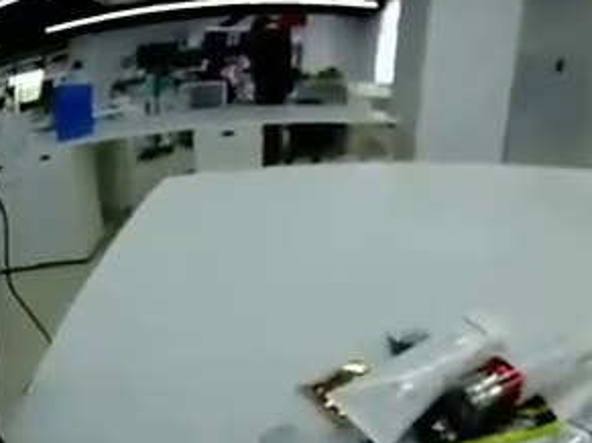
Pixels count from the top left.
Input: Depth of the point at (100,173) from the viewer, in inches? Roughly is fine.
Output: 108 inches from the camera.
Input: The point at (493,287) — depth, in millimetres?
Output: Estimated at 486 millimetres.
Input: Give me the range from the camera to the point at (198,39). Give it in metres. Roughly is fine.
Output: Its depth is about 5.86 metres.
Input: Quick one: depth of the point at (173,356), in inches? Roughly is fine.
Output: Looks like 16 inches.
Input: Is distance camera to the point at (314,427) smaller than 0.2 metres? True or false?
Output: false
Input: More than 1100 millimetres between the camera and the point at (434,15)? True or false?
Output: true
